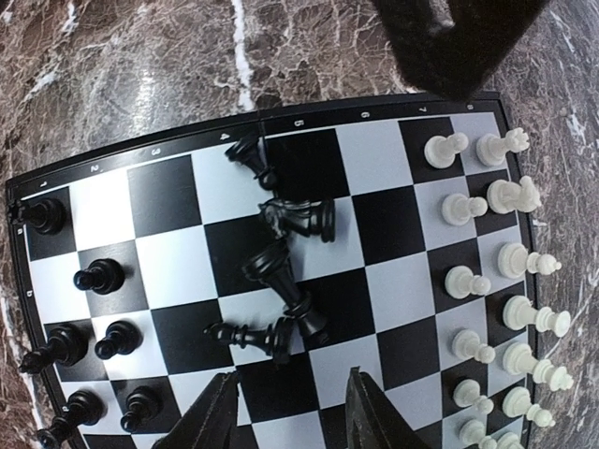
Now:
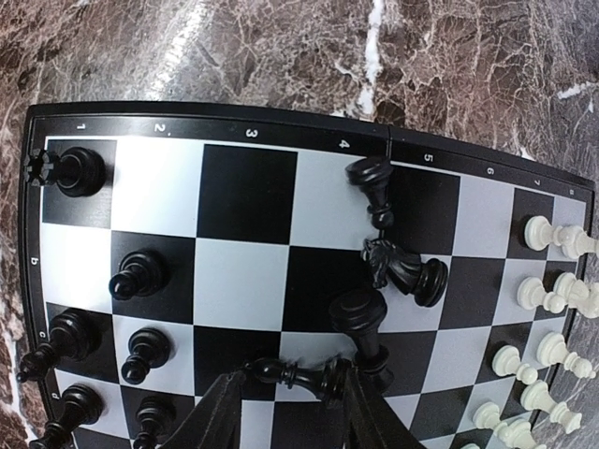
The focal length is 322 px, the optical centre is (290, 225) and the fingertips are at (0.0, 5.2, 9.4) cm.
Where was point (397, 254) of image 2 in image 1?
[289, 207]
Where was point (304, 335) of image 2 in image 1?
[239, 297]
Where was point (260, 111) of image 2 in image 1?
[159, 134]
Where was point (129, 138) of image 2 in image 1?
[76, 182]
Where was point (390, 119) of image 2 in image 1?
[269, 107]
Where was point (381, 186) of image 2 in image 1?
[252, 153]
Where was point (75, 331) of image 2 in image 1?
[66, 339]
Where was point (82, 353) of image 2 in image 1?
[73, 356]
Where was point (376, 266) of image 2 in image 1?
[272, 221]
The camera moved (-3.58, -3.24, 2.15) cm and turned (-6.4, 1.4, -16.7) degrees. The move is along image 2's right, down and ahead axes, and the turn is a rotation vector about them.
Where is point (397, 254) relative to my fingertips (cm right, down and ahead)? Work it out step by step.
In image 1: (289, 207)
Lens distortion: small
With the camera's turn undone = (289, 207) rotated by (6.4, -1.4, 16.7) degrees = (292, 170)
Disparity in x = 292 - 397 = -105 px
Pixels from centre = 292 - 290 = 2 px
Depth = (focal length * move right - pixels from centre * move ahead) / disparity = (322 * (-3.58) - 2 * 2.15) / (-105) = (-1152.76 - 4.3) / (-105) = -1157.06 / (-105) = 11.0 cm
Right of the camera ≈ 3.8 cm
Down from the camera ≈ 1.1 cm
Offset = (right, down, depth) - fingertips = (3.8, 1.1, 11.0) - (0.0, 5.2, 9.4) = (3.8, -4.1, 1.6) cm
Would the fingertips close on that exact spot? no
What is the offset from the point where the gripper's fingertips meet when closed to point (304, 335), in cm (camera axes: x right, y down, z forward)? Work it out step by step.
In image 1: (239, 297)
Lens distortion: small
With the camera's turn undone = (239, 297) rotated by (6.4, -1.4, 16.7) degrees = (219, 242)
Disparity in y = 242 - 335 = -93 px
Pixels from centre = 242 - 225 = 17 px
Depth = (focal length * move down - pixels from centre * move ahead) / disparity = (322 * (-3.24) - 17 * 2.15) / (-93) = (-1043.28 - 36.55) / (-93) = -1079.83 / (-93) = 11.6 cm
Right of the camera = (x - centre x) * depth / focal length = (304 - 290) * 11.6 / 322 = 0.5 cm
Down from the camera = (y - centre y) * depth / focal length = (335 - 225) * 11.6 / 322 = 4.0 cm
Offset = (right, down, depth) - fingertips = (0.5, 4.0, 11.6) - (0.0, 5.2, 9.4) = (0.5, -1.2, 2.2) cm
Would the fingertips close on that exact spot? no
